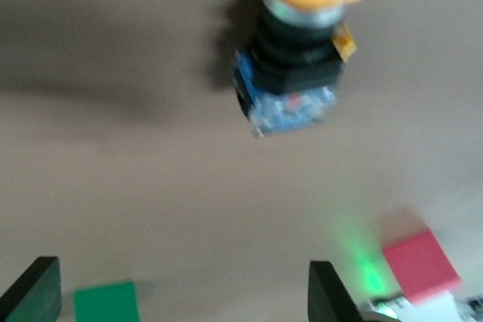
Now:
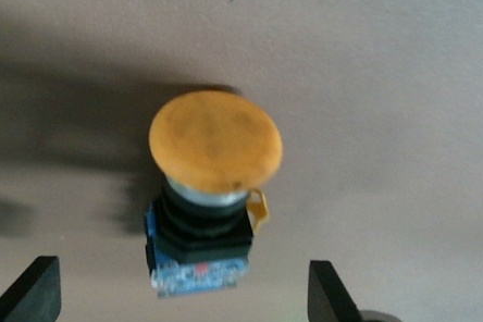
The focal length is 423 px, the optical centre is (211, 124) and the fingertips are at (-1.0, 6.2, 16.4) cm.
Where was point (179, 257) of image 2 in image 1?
[276, 88]
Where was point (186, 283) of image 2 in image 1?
[280, 119]
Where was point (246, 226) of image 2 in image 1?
[336, 54]
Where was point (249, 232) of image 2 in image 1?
[339, 59]
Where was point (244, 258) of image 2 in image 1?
[332, 88]
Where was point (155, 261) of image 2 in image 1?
[251, 100]
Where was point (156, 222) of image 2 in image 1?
[251, 61]
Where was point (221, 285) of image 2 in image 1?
[310, 121]
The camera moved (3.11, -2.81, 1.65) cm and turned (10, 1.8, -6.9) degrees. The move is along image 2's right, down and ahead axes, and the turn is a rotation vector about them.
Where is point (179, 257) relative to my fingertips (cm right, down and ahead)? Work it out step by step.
In image 1: (276, 88)
Lens distortion: small
Corrected for the turn = (276, 88) rotated by (-10, -1.8, 6.9) degrees = (262, 169)
Shift in y = 169 - 257 = -88 px
Pixels from centre = 169 - 124 = 45 px
Depth = (focal length * move down - pixels from centre * move ahead) / shift = (423 * (-2.81) - 45 * 1.65) / (-88) = (-1188.63 - 74.25) / (-88) = -1262.88 / (-88) = 14.4 cm
Right of the camera = (x - centre x) * depth / focal length = (179 - 211) * 14.4 / 423 = -1.1 cm
Down from the camera = (y - centre y) * depth / focal length = (257 - 124) * 14.4 / 423 = 4.5 cm
Offset = (right, down, depth) - fingertips = (-1.1, 4.5, 14.4) - (-1.0, 6.2, 16.4) = (-0.1, -1.7, -2.0) cm
Between the fingers? no
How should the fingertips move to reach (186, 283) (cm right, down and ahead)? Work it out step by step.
In image 1: (280, 119)
Lens distortion: small
Corrected for the turn = (280, 119) rotated by (-10, -1.8, 6.9) degrees = (263, 201)
Shift in y = 201 - 283 = -82 px
Pixels from centre = 201 - 124 = 77 px
Depth = (focal length * move down - pixels from centre * move ahead) / shift = (423 * (-2.81) - 77 * 1.65) / (-82) = (-1188.63 - 127.05) / (-82) = -1315.68 / (-82) = 16.0 cm
Right of the camera = (x - centre x) * depth / focal length = (186 - 211) * 16.0 / 423 = -0.9 cm
Down from the camera = (y - centre y) * depth / focal length = (283 - 124) * 16.0 / 423 = 6.0 cm
Offset = (right, down, depth) - fingertips = (-0.9, 6.0, 16.0) - (-1.0, 6.2, 16.4) = (0.1, -0.2, -0.4) cm
Between the fingers? yes
